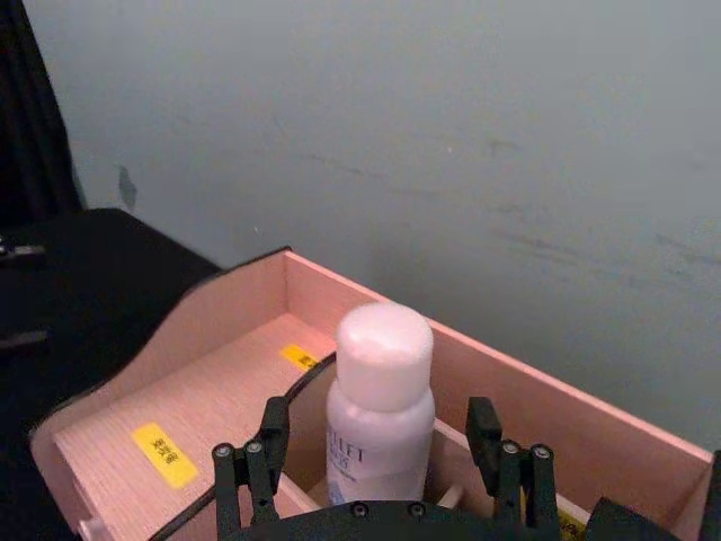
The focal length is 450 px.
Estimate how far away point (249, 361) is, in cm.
30.5
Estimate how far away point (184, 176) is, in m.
0.58
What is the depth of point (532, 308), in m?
0.32
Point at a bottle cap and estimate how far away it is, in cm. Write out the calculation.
Location: (384, 338)
Edge pixels: (385, 302), (385, 411)
Span in the image = 411 − 302 = 109 px
Real span ≈ 4.0 cm
Depth = focal length × real span / span in the image = 450 × 4.0 / 109 = 16.5 cm
